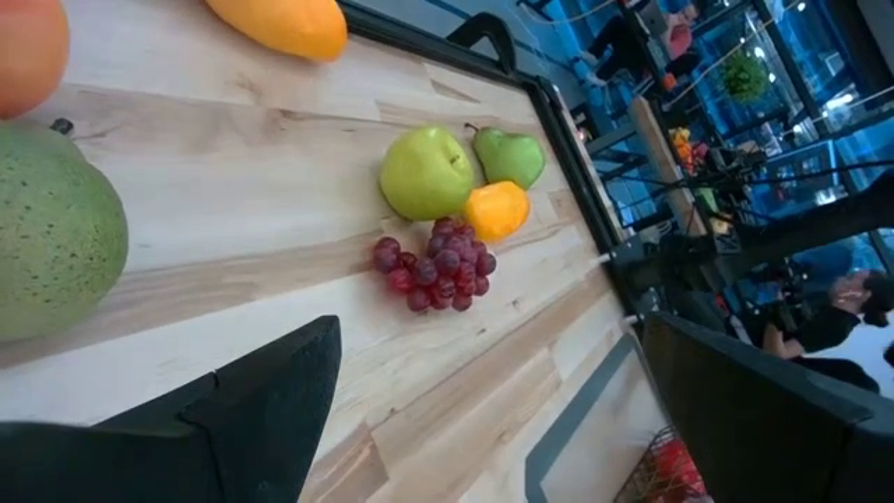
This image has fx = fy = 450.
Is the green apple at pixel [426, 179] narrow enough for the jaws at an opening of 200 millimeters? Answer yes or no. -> yes
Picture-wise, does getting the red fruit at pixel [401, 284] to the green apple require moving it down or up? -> up
